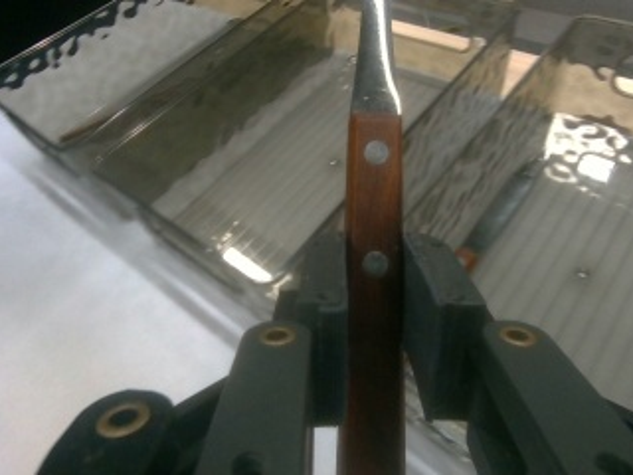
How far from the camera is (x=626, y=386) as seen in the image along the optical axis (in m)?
0.206

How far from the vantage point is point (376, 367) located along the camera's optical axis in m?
0.084

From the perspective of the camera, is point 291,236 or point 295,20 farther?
point 295,20

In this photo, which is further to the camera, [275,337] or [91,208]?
[91,208]

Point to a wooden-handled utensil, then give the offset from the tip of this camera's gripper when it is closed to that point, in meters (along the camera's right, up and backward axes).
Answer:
(374, 248), offset (-0.002, 0.004, 0.026)

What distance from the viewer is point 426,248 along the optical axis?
85 millimetres

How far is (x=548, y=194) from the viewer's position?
28.0 cm

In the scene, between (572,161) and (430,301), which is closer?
(430,301)

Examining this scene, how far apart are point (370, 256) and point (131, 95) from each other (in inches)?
16.77

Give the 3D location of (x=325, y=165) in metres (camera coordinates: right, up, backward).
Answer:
(0.007, 0.055, -0.331)

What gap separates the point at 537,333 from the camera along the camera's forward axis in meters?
0.067

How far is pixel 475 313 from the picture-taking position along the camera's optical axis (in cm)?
6.8

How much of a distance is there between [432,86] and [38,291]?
34.4 cm

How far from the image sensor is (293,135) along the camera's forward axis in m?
0.358

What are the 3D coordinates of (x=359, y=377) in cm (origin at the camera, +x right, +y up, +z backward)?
(0.8, -2.7, -8.4)

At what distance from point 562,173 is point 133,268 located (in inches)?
12.07

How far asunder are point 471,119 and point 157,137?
0.217 m

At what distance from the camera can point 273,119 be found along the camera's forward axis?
0.370 m
